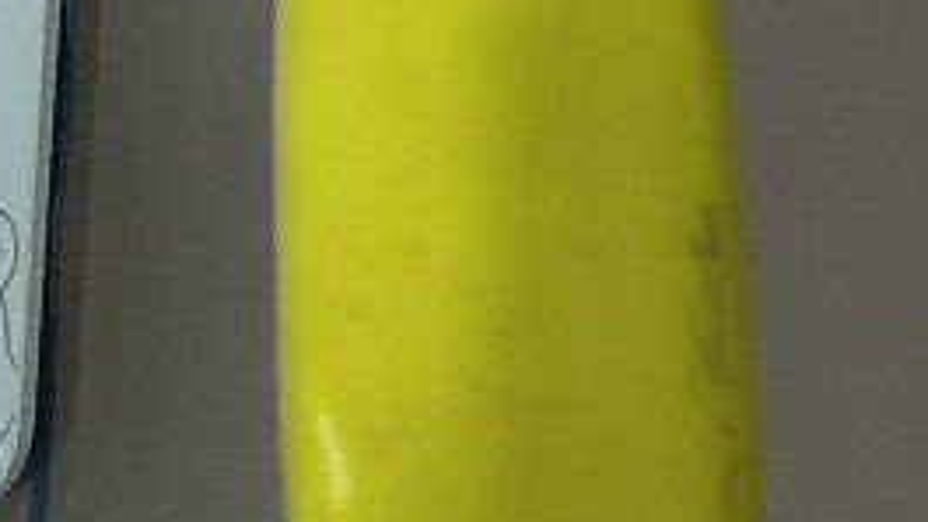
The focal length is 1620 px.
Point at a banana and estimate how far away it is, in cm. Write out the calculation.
Position in the image: (516, 348)
Edge pixels: (283, 252), (738, 238)
Apparent size = sqrt((738 - 283)^2 + (252 - 238)^2) = 455 px
True size ≈ 3.9 cm
Distance = focal length * true size / apparent size = 1620 * 3.9 / 455 = 13.9 cm
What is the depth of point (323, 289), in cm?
13.6
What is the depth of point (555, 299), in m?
0.13
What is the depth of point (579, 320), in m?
0.13
